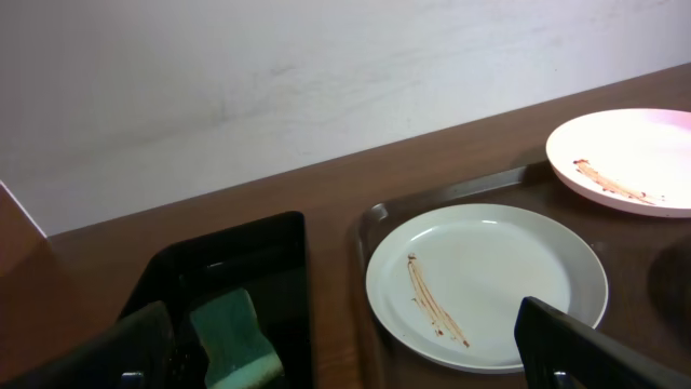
the streaked round white plate at <498, 255> forward separation from the fingertips along the approach axis: 19.9 centimetres
the green sponge above/below tool axis (wrist cam): 15.8 centimetres down
the green sponge forward separation from the fingertips along the approach axis: 10.8 centimetres
